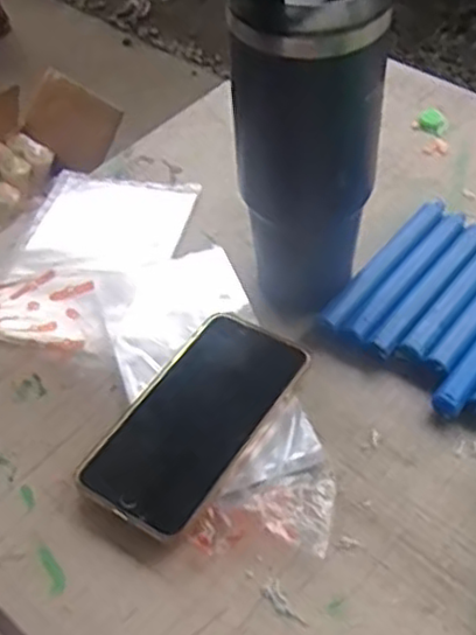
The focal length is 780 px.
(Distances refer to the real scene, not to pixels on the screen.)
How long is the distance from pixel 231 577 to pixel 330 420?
0.118 m

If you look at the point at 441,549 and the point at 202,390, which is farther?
the point at 202,390

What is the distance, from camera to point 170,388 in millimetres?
499

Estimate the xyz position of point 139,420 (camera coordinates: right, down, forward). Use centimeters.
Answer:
(-6.1, 6.4, 48.2)

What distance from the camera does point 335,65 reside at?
16.40 inches

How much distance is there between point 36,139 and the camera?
1521 mm

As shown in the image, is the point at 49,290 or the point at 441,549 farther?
the point at 49,290

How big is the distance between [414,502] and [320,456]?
61 mm

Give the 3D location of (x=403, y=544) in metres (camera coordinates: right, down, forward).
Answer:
(0.094, 0.129, 0.437)

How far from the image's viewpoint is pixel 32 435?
49.4 cm

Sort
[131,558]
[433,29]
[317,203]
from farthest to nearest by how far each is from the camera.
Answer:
[433,29], [317,203], [131,558]

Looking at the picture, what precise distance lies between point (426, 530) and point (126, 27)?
2.098 m

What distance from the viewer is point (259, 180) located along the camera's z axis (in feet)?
1.624

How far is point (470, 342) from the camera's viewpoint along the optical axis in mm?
513

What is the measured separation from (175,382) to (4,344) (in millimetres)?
128

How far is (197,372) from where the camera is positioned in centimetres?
50.3

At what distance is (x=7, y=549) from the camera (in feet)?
1.466

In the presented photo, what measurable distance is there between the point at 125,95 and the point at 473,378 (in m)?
1.712

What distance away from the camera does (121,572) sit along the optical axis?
1.407ft

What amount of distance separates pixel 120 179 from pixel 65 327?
18.5cm

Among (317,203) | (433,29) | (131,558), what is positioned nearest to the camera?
(131,558)

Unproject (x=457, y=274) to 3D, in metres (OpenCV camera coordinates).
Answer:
(0.156, -0.030, 0.552)

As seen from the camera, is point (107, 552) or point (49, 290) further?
point (49, 290)
